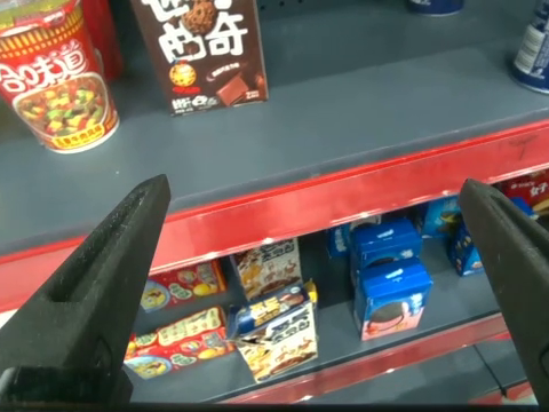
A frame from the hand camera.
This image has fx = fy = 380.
In the OpenGL convention, where the camera looks down the negative z axis, which object has the more negative z value, the blue cookie pack or the noodle cup?
Options: the noodle cup | the blue cookie pack

the blue cookie pack

Sweeping your eyes across the image from right to left, which do you reach first, the noodle cup or the blue cookie pack?
Options: the blue cookie pack | the noodle cup

the blue cookie pack

Would it be a mistake to say the blue cookie pack is farther from the camera than the noodle cup?
Options: no | yes

no

If a tracker's offset is estimated x minus true x (rightward positive), and it put the estimate on the noodle cup when the truth was the blue cookie pack, is the offset positive or negative?
Options: positive | negative

negative

If the camera turned away from the cookie box seen at <187, 342> by mistake, from which edge of the view would the cookie box seen at <187, 342> leave, left or right?
Options: left | right

left

With a dark bar growing down from the image's top, would the noodle cup stay uncovered longer than the blue cookie pack?
Options: no | yes

no

